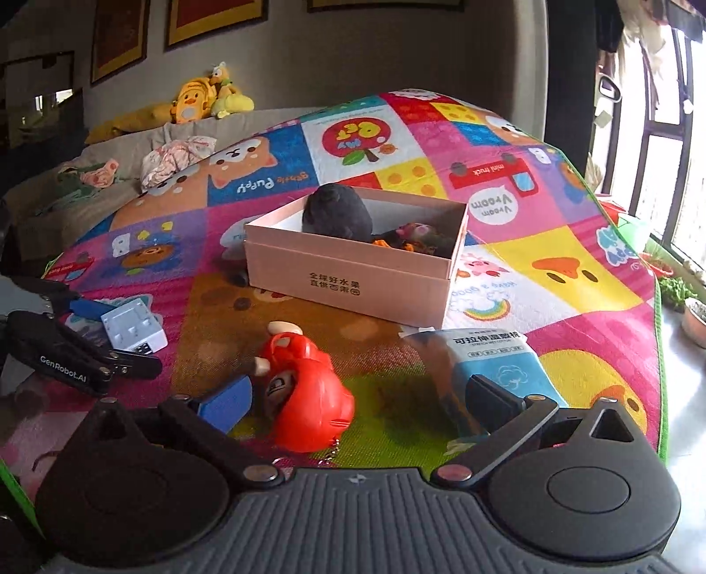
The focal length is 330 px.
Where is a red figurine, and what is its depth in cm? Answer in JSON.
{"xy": [309, 398], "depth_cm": 15.7}
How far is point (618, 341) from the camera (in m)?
0.259
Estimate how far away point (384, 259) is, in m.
0.266
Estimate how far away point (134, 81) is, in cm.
138.6
